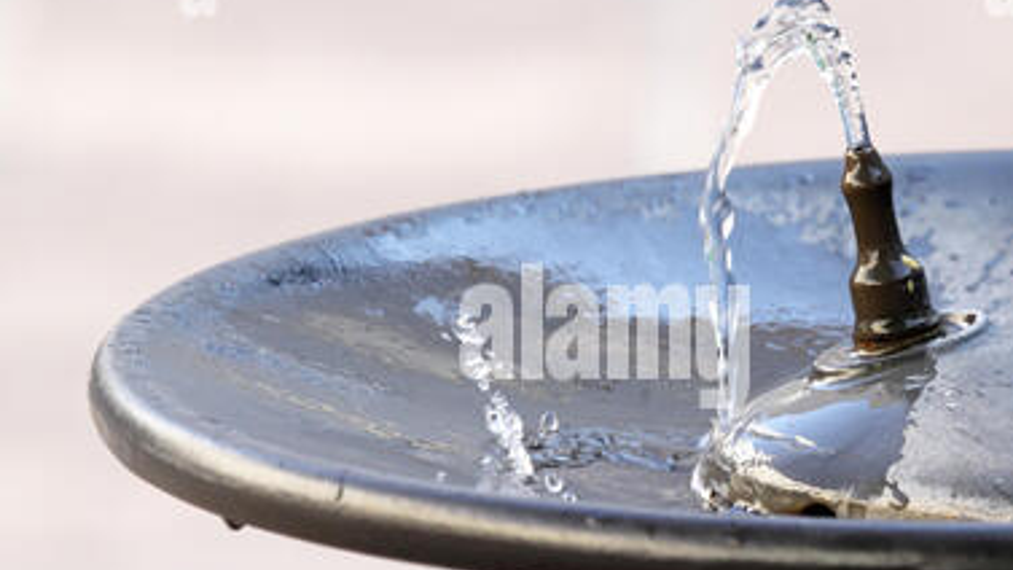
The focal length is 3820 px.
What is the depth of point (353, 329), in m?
0.89
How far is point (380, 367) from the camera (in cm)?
87.2
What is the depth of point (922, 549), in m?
0.67
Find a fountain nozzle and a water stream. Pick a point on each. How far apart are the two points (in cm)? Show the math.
Fountain nozzle: at (882, 262), depth ~ 84.6 cm
Water stream: at (753, 82), depth ~ 87.0 cm
Gap across the image ~ 5.0 cm
Depth gap = 87.0 - 84.6 = 2.4 cm
Straight-line distance = sqrt(gap across the image**2 + depth gap**2) = sqrt(5.0**2 + 2.4**2) = 5.5 cm
